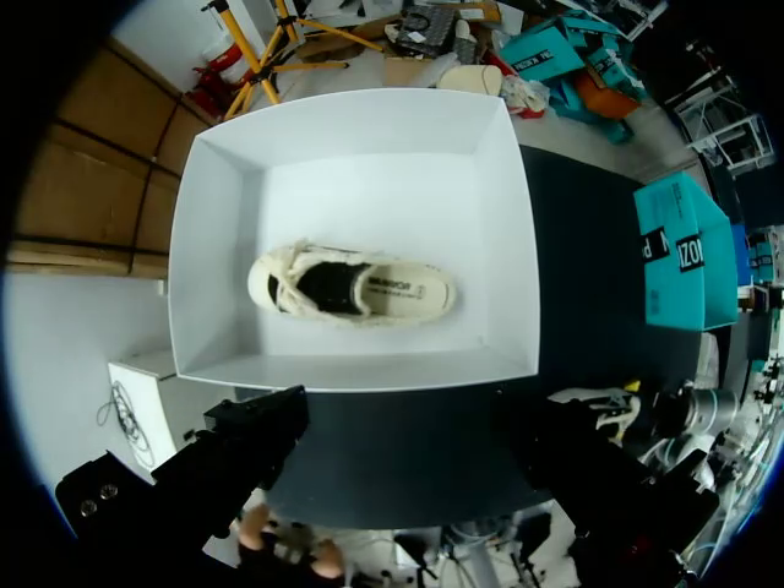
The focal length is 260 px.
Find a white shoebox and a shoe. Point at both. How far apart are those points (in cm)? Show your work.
White shoebox: pixel (401, 172), depth: about 34.0 cm
Shoe: pixel (341, 287), depth: about 26.9 cm
Offset across the image: about 18.2 cm
Depth offset = 34.0 - 26.9 = 7.1 cm
Total distance = sqrt(offset across the image^2 + depth offset^2) = sqrt(18.2^2 + 7.1^2) = 19.5 cm
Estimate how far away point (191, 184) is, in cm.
21.6
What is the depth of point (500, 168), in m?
0.250
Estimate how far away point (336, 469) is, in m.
0.346
